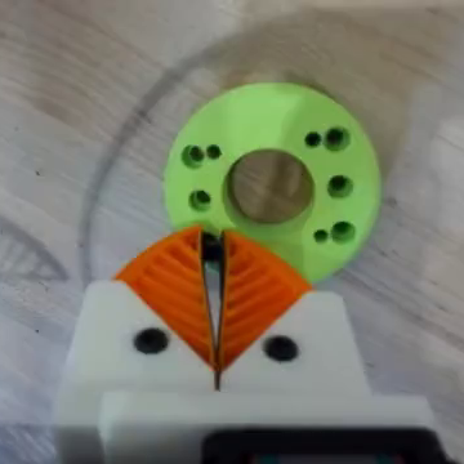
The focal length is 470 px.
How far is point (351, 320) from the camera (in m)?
0.226
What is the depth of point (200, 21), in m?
0.199
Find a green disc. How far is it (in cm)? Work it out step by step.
Position in the image: (266, 116)
Endpoints: (179, 134), (377, 210)
Size in the image = √((377 - 179)² + (210 - 134)²) = 212 px
True size ≈ 8.3 cm
Depth = focal length · true size / size in the image = 470 · 8.3 / 212 = 18.4 cm
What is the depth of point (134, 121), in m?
0.216
